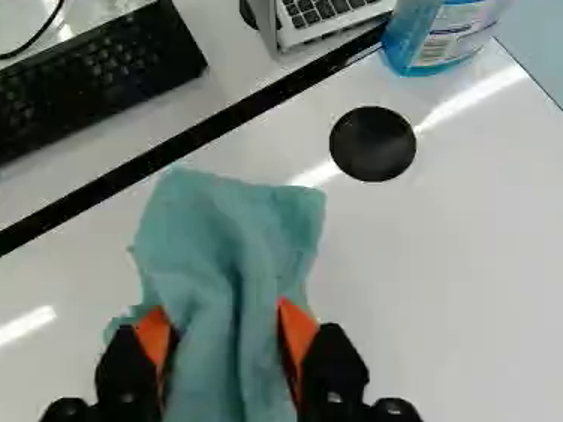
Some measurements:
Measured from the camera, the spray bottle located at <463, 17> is 363 millimeters away.
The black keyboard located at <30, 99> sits 387 millimeters from the camera.
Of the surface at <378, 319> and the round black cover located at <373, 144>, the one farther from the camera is the round black cover located at <373, 144>.
